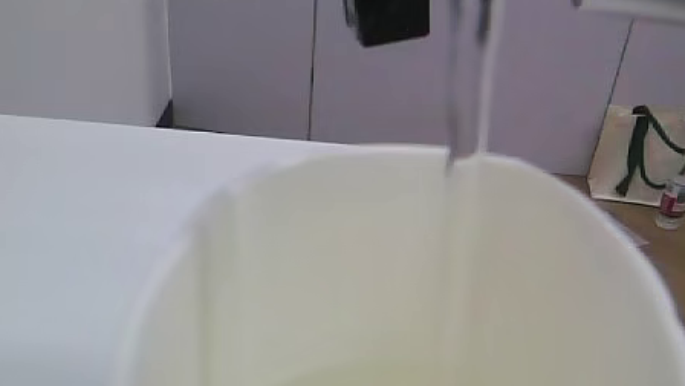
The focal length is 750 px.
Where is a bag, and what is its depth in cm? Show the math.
Pixel: (642, 147)
Edge pixels: (656, 203), (669, 111)
Size in the image = sqrt((669 - 656)^2 + (203 - 111)^2) = 93 px
Real size ≈ 26.4 cm
Distance from the camera = focal length * real size / size in the image = 750 * 26.4 / 93 = 212.9 cm
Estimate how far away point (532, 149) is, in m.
2.167
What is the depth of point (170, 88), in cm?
190.4
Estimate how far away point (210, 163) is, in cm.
44.0
